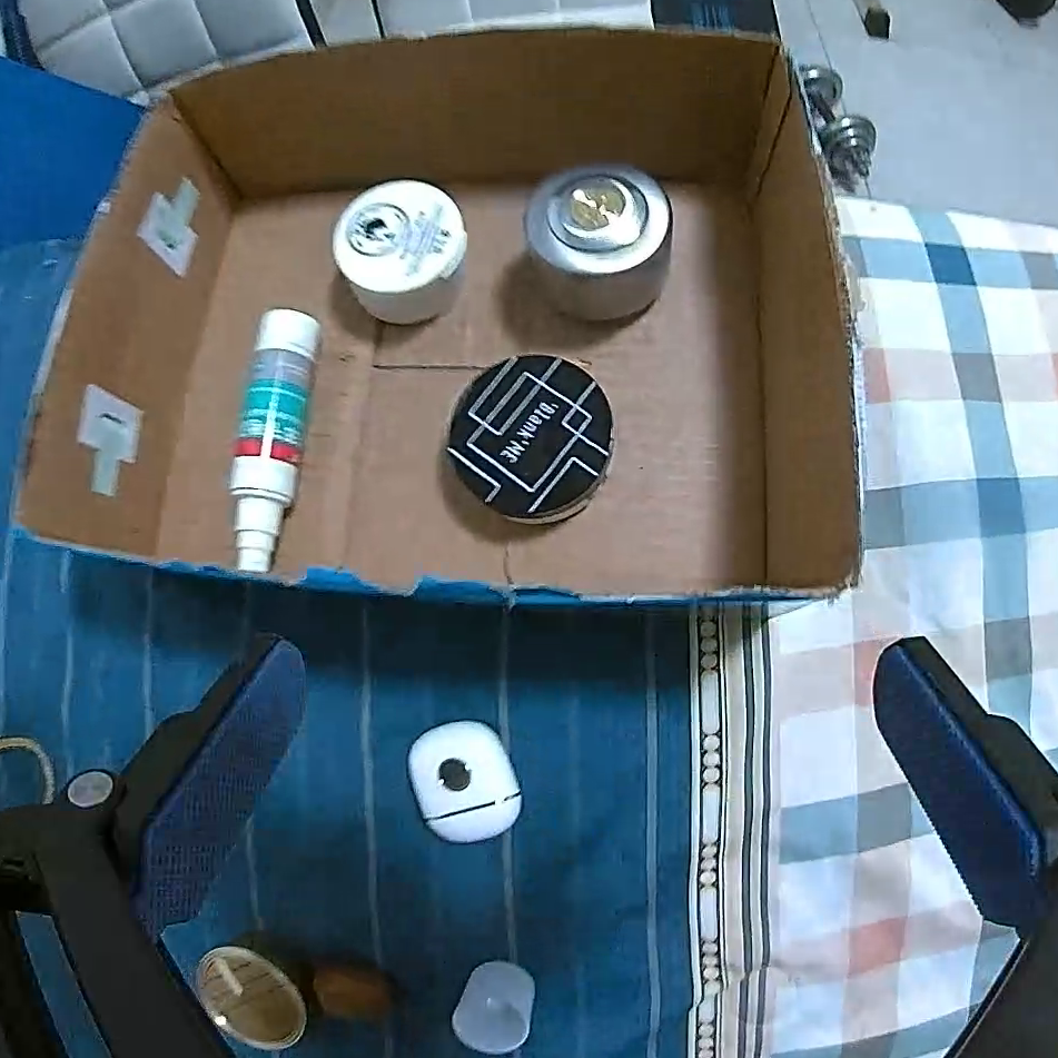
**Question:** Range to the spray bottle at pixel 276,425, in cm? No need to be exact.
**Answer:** 30 centimeters

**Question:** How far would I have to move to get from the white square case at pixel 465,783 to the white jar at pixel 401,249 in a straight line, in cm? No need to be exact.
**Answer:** 24 centimeters

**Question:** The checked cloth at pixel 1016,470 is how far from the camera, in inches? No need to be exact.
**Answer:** 12 inches

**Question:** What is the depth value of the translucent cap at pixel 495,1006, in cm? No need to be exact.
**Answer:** 21 centimeters

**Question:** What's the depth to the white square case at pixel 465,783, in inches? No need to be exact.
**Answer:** 10 inches

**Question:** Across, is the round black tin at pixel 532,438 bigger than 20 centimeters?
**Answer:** No

